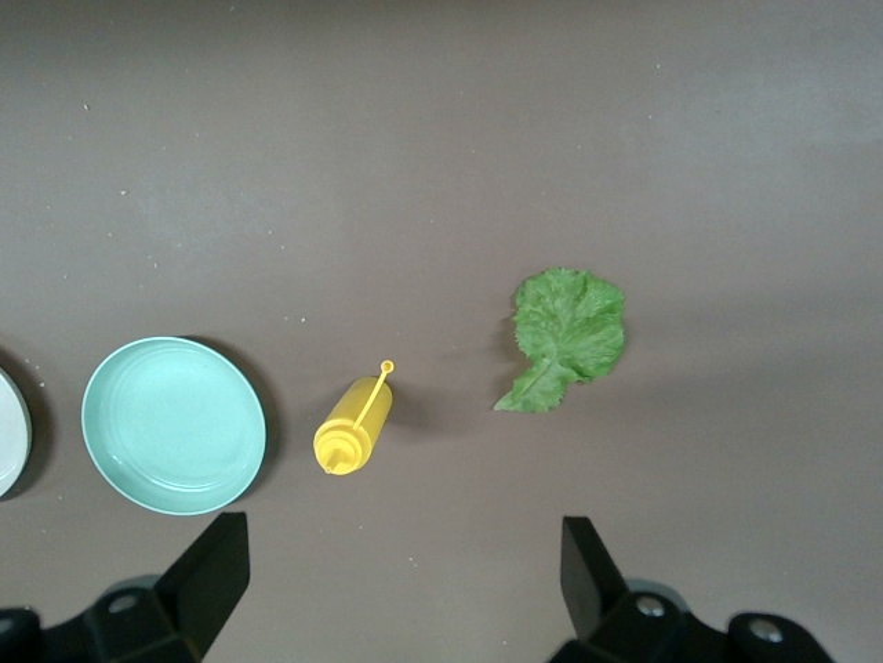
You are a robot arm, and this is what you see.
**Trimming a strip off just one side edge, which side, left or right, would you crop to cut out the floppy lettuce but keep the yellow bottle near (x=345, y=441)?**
Right

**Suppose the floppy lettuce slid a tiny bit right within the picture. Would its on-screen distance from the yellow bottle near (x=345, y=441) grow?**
Yes

